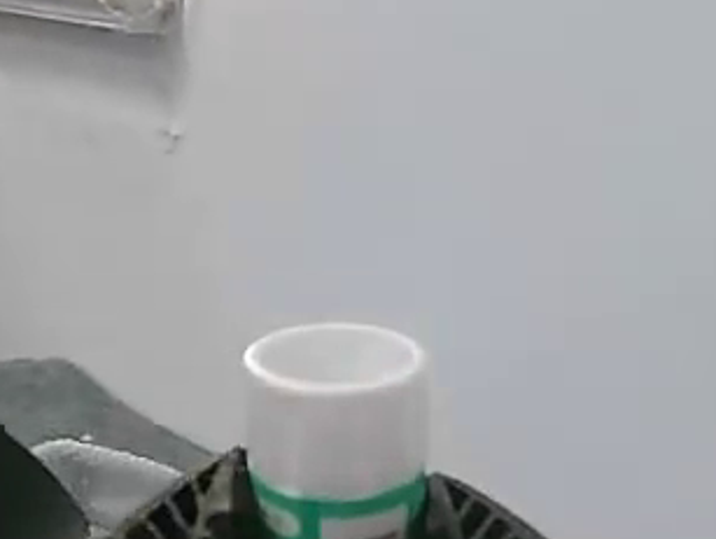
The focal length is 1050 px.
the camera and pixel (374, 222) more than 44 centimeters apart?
Yes.
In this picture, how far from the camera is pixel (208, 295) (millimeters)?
I'd estimate 663 millimeters.
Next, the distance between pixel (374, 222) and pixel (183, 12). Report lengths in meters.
Just about 0.20 meters.
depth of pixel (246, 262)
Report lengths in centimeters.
Around 64 centimeters.
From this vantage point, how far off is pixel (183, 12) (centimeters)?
Estimated at 66 centimeters.
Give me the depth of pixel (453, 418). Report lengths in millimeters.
About 555 millimeters.
